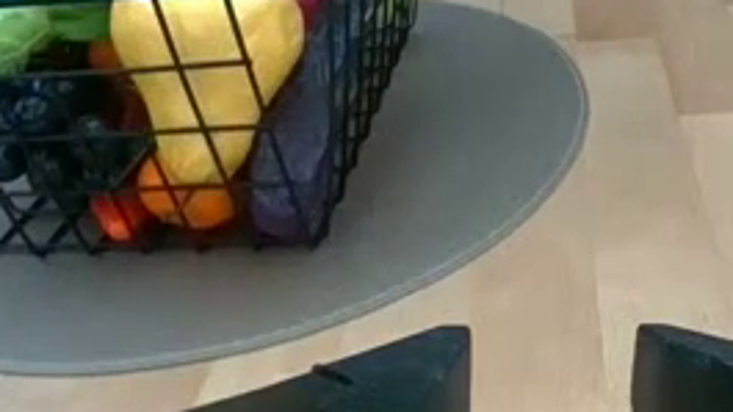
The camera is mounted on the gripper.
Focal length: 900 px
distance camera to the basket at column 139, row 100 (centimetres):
43.2
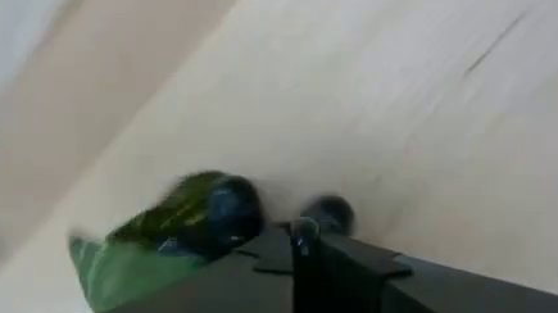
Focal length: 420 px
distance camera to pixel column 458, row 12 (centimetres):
16.0
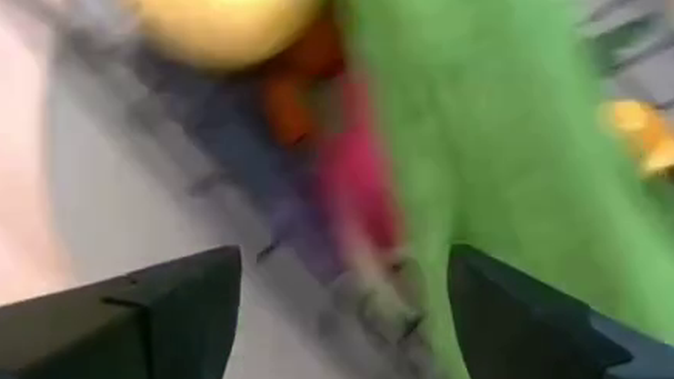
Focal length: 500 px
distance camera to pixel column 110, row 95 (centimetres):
24.8
